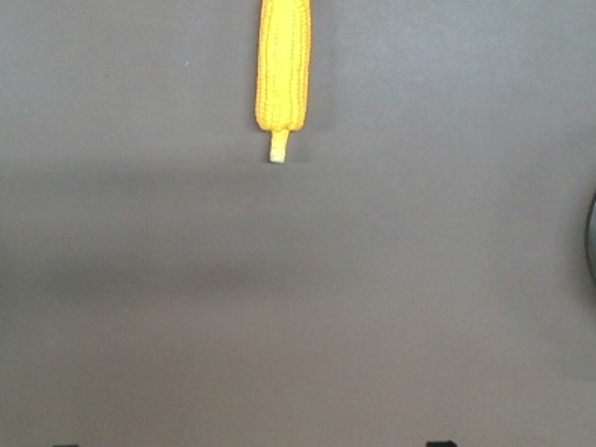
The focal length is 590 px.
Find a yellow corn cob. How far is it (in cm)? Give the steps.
Pixel: (282, 40)
Opposite edges: (260, 42), (310, 45)
Size in pixels = √((310 - 260)² + (45 - 42)²) = 50 px
Real size ≈ 4.5 cm
Depth = focal length × real size / size in pixels = 590 × 4.5 / 50 = 53.1 cm
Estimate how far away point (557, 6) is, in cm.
53.9
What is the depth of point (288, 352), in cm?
63.6
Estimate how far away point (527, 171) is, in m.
0.58
